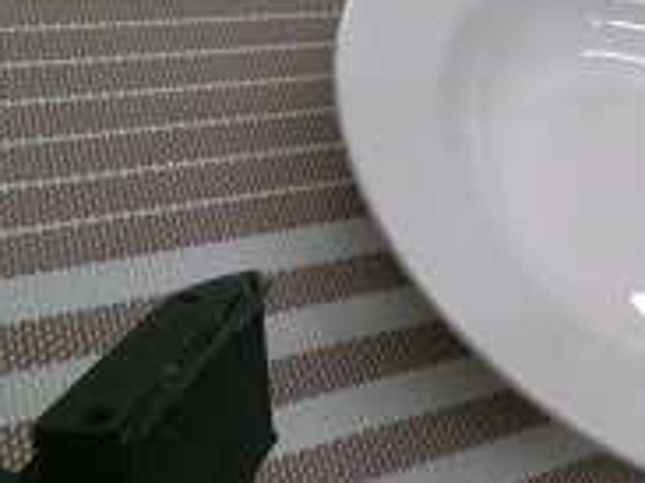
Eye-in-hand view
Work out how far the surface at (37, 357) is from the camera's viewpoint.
about 17.6cm
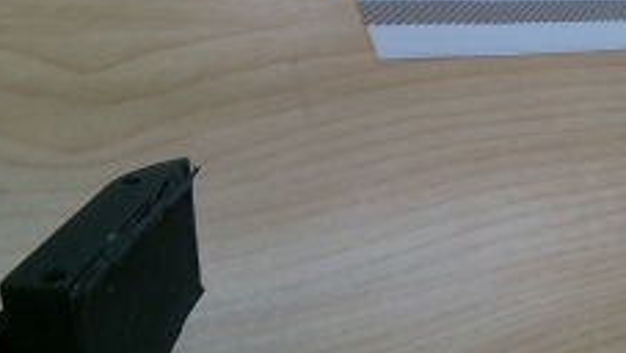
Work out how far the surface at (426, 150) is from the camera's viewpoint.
about 17.4cm
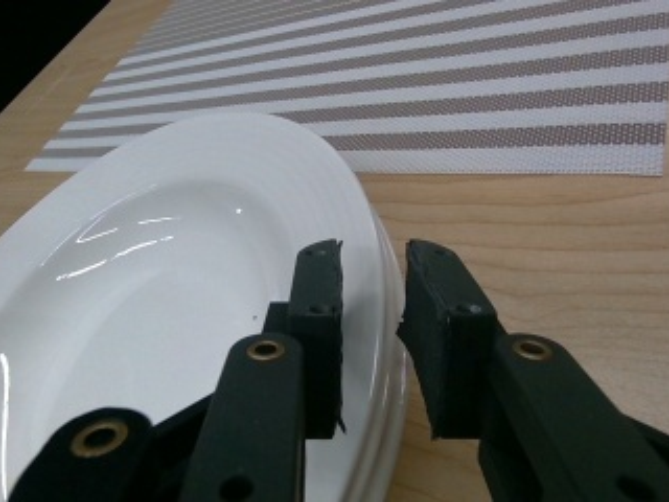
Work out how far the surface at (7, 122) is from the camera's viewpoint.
about 51.5cm
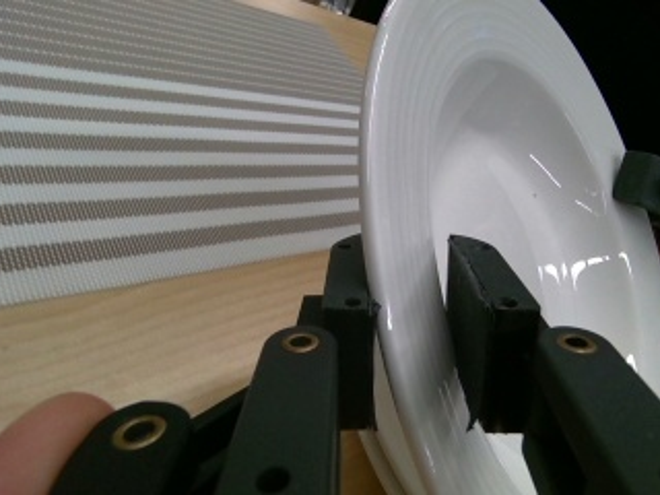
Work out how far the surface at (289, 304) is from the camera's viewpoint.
about 23.0cm
